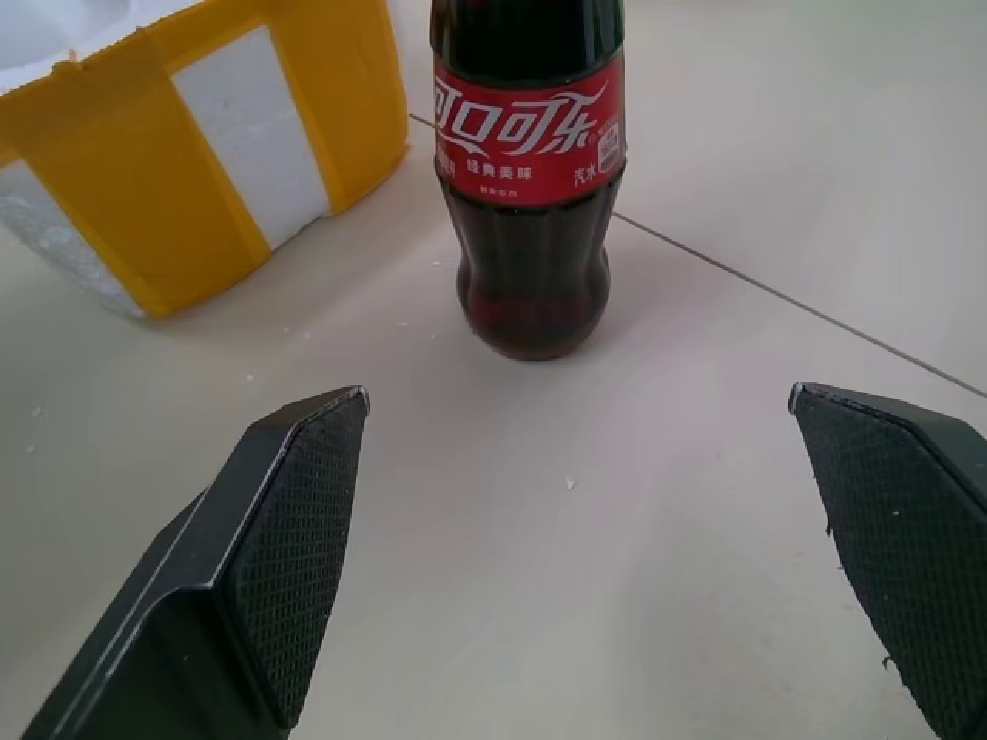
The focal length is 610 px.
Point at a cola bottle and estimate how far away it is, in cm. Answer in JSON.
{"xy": [529, 70], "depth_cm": 14.2}
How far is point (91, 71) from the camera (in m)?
0.18
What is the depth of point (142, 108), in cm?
19.7
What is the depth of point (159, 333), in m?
0.26
